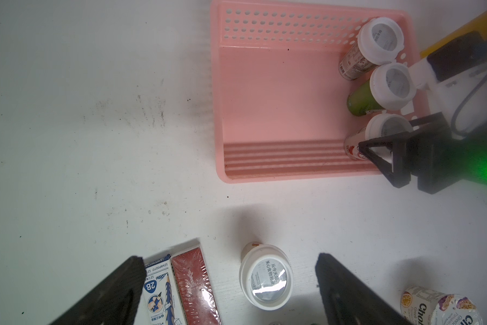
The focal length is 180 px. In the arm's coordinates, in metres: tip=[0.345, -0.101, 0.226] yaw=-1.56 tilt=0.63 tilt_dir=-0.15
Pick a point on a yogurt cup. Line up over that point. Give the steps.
Yogurt cup: pixel (428, 307)
Where the gripper would land: (216, 213)
Offset right in the image ≈ 0.331 m
Offset up in the image ≈ -0.134 m
Image right, in the arm's axes = (cos(yaw), sin(yaw)) = (cos(-1.56), sin(-1.56)) = (0.011, -1.000)
Image up, in the arm's axes = (-sin(yaw), cos(yaw)) = (1.000, 0.011)
Move = offset right * image right + offset up * image up = 0.331 * (0.011, -1.000) + (-0.134) * (1.000, 0.011) = (-0.130, -0.332) m
Goal = tip + move = (0.345, -0.101) + (-0.130, -0.332) = (0.215, -0.433) m
Distance to move = sqrt((-0.130)^2 + (-0.332)^2) = 0.357 m
Lined up to begin with (within 0.02 m)? 0.357 >= 0.02, so no
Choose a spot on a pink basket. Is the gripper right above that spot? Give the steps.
Pink basket: pixel (284, 120)
Where the gripper would land: (216, 213)
Offset right in the image ≈ 0.125 m
Offset up in the image ≈ 0.158 m
Image right, in the arm's axes = (cos(yaw), sin(yaw)) = (cos(-1.56), sin(-1.56)) = (0.011, -1.000)
Image up, in the arm's axes = (-sin(yaw), cos(yaw)) = (1.000, 0.011)
Move = offset right * image right + offset up * image up = 0.125 * (0.011, -1.000) + 0.158 * (1.000, 0.011) = (0.159, -0.123) m
Goal = tip + move = (0.345, -0.101) + (0.159, -0.123) = (0.504, -0.224) m
Distance to move = sqrt(0.159^2 + (-0.123)^2) = 0.201 m
Lined up (within 0.02 m)? 0.201 >= 0.02, so no
